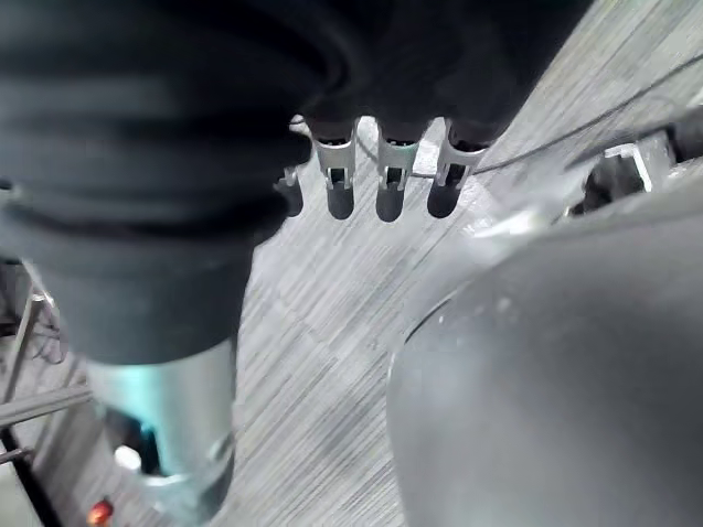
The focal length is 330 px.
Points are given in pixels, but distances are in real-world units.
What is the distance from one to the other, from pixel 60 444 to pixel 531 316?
1.435 metres

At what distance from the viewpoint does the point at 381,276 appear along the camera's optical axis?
2.096ft

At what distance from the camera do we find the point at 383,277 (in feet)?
2.090

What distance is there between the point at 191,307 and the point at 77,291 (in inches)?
0.72

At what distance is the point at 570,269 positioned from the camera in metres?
0.145

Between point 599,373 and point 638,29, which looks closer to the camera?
point 599,373

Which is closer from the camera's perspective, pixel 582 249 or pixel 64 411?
pixel 582 249

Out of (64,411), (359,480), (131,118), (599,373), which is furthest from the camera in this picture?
(64,411)

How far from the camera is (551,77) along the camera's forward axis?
0.549 metres

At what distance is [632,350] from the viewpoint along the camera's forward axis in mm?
111

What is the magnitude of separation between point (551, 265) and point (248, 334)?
0.695 meters

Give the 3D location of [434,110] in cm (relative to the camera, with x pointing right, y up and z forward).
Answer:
(2.2, 4.1, 9.1)

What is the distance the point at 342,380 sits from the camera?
2.210ft

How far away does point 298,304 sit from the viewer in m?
0.701

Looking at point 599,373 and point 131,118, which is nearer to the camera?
point 131,118

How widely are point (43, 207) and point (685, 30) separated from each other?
2.508 feet

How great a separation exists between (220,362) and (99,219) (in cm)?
3.7

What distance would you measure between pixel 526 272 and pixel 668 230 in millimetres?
52

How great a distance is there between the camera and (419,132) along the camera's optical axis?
0.378 ft

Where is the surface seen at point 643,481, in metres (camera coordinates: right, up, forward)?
(0.083, -0.062, 0.093)

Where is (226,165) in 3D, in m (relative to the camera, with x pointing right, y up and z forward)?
(-0.020, 0.015, 0.052)

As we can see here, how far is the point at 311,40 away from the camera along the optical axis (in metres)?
0.055

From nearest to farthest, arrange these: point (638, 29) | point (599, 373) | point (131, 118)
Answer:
point (131, 118)
point (599, 373)
point (638, 29)
